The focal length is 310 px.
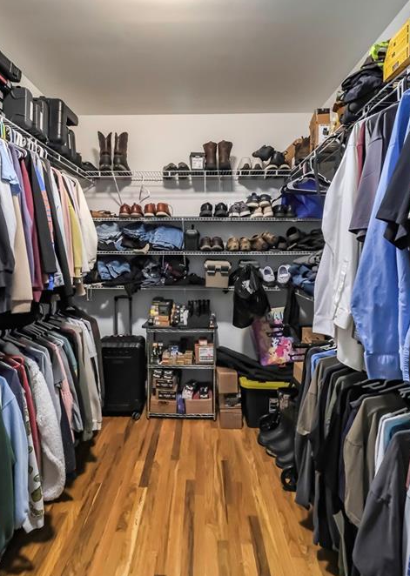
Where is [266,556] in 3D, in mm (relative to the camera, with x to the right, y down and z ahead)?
(285, 1245, 1438)

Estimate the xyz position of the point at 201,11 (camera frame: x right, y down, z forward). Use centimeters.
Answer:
(-2, -158, 177)

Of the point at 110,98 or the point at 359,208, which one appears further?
the point at 110,98

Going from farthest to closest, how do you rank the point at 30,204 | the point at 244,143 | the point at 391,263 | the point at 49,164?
1. the point at 244,143
2. the point at 49,164
3. the point at 30,204
4. the point at 391,263

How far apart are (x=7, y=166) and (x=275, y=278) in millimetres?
2118

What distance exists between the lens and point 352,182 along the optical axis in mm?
1188

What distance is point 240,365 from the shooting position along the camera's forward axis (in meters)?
2.71

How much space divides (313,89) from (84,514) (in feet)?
11.2

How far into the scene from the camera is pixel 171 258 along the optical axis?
2.93m

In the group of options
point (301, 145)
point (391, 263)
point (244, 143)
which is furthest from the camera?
point (244, 143)

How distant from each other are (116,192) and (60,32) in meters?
1.34

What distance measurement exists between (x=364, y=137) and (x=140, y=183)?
2.29 metres

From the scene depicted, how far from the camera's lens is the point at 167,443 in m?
2.33

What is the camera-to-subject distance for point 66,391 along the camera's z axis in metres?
1.76

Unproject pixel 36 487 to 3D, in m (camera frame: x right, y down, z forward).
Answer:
(-0.78, 0.92, 1.41)

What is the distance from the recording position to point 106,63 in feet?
7.29

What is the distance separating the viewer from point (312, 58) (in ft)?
7.26

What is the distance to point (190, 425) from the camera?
2596 mm

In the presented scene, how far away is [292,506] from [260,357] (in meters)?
1.25

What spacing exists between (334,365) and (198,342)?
1.49 m

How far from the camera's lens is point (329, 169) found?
262 cm

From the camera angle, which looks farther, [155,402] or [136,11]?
[155,402]

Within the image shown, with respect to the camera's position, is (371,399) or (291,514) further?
(291,514)
